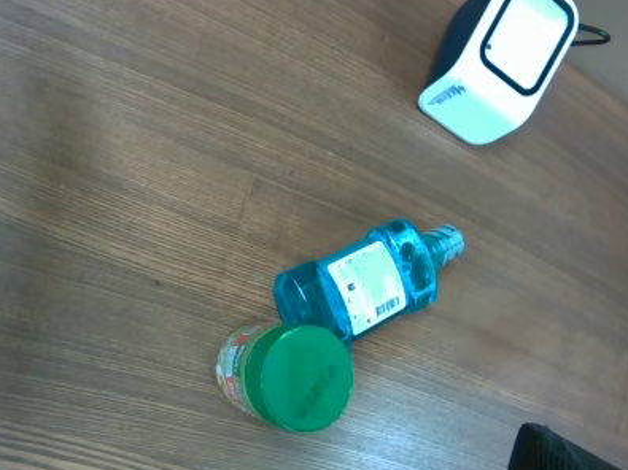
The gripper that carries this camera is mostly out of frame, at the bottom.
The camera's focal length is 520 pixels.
[INFO] the blue mouthwash bottle L/R of the gripper: right
[INFO] approach-axis distance from fingertips to the blue mouthwash bottle (cm): 28.1
